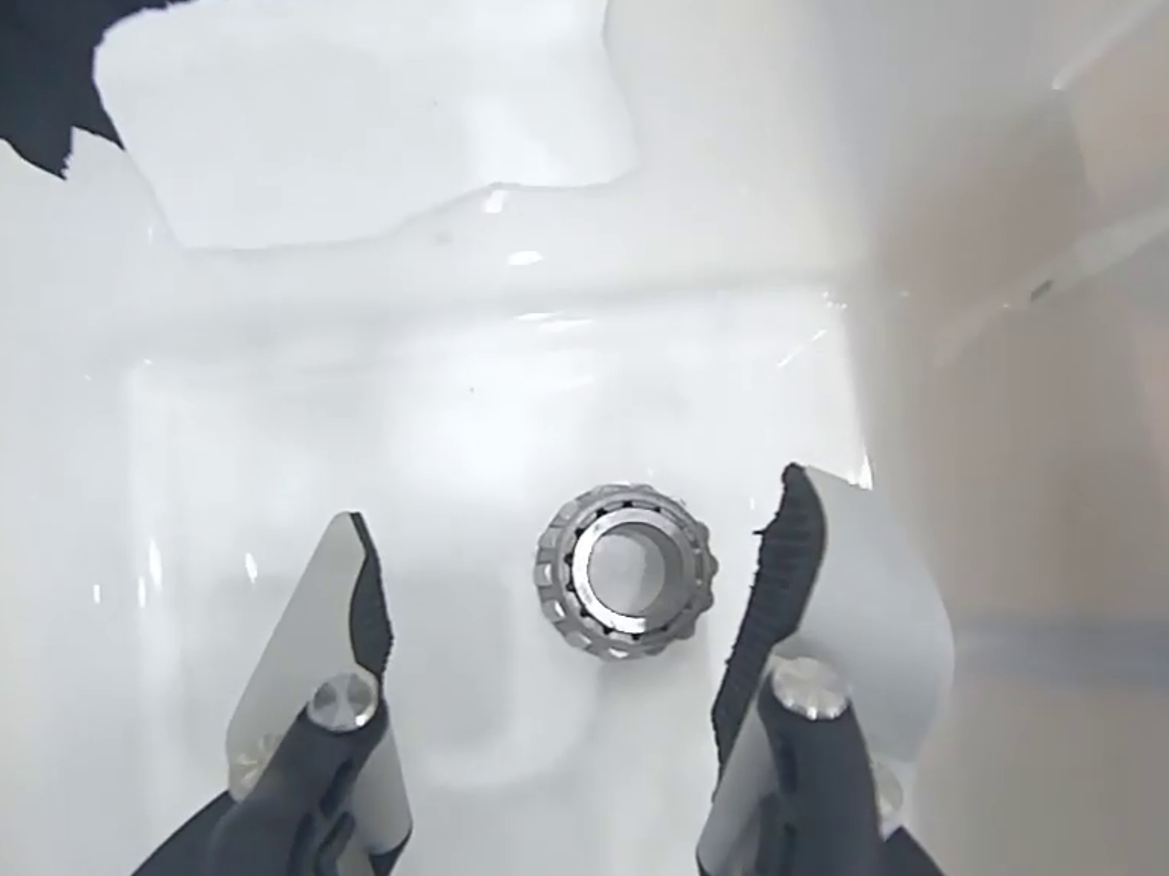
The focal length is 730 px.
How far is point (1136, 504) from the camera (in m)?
0.100
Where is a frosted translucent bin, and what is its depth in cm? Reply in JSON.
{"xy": [991, 208], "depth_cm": 12.2}
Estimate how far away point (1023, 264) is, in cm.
11.7
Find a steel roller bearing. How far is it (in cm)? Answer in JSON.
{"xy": [622, 574], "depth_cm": 16.3}
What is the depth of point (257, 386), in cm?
16.4
